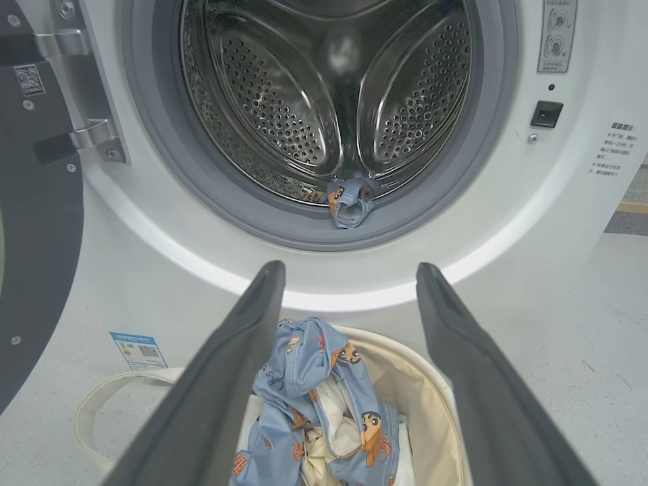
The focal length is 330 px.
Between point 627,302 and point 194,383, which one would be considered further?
point 627,302

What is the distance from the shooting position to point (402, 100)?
0.597m

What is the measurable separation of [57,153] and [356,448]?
396 mm

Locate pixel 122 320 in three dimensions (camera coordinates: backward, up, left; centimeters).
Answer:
(-48.4, -10.7, 27.7)

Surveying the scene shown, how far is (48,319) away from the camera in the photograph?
322 mm

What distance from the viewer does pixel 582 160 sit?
0.263 meters

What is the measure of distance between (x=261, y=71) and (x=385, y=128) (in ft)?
0.831

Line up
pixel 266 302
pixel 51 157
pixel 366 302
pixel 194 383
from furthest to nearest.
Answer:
pixel 366 302 > pixel 51 157 > pixel 266 302 > pixel 194 383

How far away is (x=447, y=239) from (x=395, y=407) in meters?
0.258

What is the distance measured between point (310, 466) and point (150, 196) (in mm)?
341

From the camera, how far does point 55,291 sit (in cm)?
32.1

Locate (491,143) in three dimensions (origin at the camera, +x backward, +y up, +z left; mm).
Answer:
(-284, 91, -152)

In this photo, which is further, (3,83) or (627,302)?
(627,302)

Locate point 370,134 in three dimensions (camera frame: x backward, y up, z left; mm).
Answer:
(-643, 214, -92)

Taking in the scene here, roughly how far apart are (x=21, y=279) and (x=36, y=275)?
12 mm

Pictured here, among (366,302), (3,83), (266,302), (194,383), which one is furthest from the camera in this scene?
(366,302)

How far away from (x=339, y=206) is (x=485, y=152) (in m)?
0.169

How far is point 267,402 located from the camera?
0.373 meters

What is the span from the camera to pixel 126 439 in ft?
1.732

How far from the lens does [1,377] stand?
0.962 ft

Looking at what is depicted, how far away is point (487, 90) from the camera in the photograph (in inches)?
10.13

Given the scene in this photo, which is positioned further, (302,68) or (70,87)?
(302,68)

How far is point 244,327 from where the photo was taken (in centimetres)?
8.3
